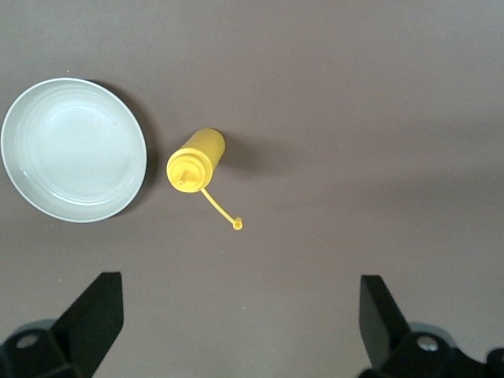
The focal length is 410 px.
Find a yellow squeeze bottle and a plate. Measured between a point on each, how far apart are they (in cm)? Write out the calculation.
Yellow squeeze bottle: at (190, 168), depth ~ 40.8 cm
Plate: at (74, 152), depth ~ 55.7 cm
Gap across the image ~ 19.1 cm
Depth gap = 55.7 - 40.8 = 14.9 cm
Straight-line distance = sqrt(gap across the image**2 + depth gap**2) = sqrt(19.1**2 + 14.9**2) = 24.2 cm
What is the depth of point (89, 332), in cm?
12.3
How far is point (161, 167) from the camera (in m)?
0.563
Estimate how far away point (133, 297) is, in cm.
60.6
